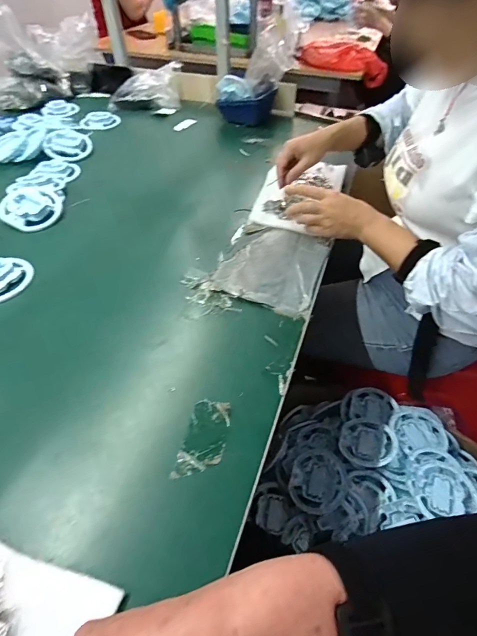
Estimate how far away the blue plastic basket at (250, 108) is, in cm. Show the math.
Endpoints: (216, 104), (276, 93)
Physical size ≈ 16.7 cm
Size in pixels = √((276 − 216)² + (104 − 93)²) = 61 px
Focal length ≈ 370 px
Depth = focal length × physical size / size in pixels = 370 × 16.7 / 61 = 101.3 cm
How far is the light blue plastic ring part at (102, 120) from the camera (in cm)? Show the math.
Endpoints: (79, 121), (121, 120)
Physical size ≈ 11.6 cm
Size in pixels = √((121 − 79)² + (121 − 120)²) = 42 px
Depth = focal length × physical size / size in pixels = 370 × 11.6 / 42 = 102.2 cm
